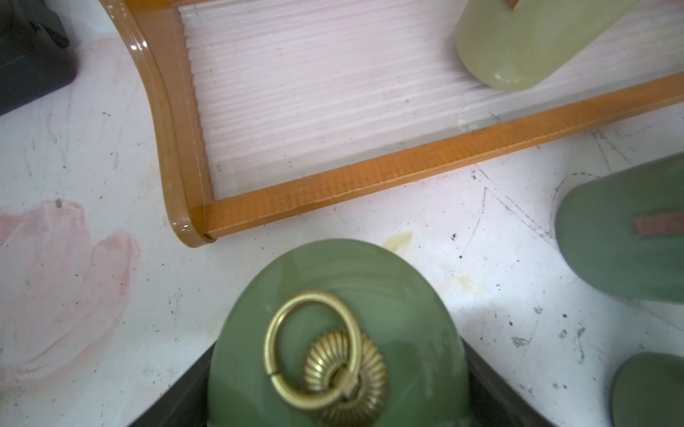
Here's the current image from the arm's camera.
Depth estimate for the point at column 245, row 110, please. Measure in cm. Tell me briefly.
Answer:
Approximately 18.0 centimetres.
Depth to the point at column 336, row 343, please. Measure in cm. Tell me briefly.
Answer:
The depth is 6.2 centimetres.
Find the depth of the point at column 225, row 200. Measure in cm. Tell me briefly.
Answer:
Maybe 14.7 centimetres.
